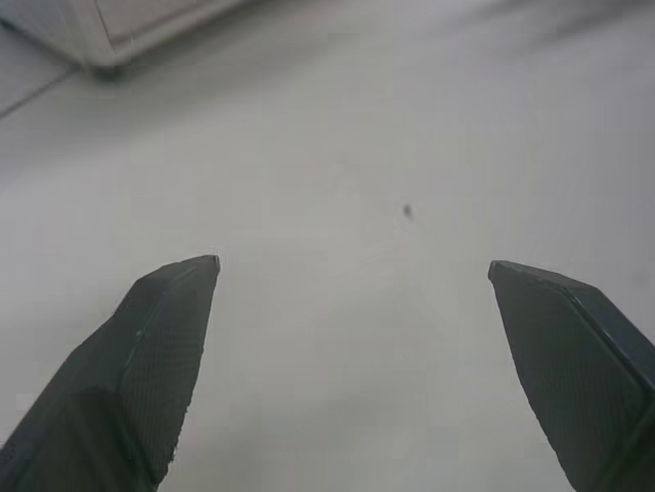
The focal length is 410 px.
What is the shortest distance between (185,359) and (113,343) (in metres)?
0.017

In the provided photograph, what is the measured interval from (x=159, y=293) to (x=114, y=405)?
19 millimetres

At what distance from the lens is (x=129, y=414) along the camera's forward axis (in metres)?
0.060

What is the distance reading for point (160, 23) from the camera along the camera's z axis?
0.245 metres

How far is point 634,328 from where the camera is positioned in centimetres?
6.5

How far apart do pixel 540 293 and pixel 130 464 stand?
8.0cm

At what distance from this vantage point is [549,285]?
78mm

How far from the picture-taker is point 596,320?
0.218 feet

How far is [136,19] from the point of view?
235 millimetres

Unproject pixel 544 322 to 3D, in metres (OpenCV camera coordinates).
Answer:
(0.042, 0.015, 0.078)

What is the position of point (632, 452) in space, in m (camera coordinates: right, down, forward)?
(0.044, 0.030, 0.058)

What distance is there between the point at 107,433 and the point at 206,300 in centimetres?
3.5

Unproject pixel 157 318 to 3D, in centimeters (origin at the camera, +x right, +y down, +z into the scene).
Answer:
(-2.9, 1.2, 6.7)

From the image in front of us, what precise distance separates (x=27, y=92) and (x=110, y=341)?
279mm

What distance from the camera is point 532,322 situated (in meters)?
0.081

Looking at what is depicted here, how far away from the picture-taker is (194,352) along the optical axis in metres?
0.081

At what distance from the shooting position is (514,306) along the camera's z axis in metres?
0.088

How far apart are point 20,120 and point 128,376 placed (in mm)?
258
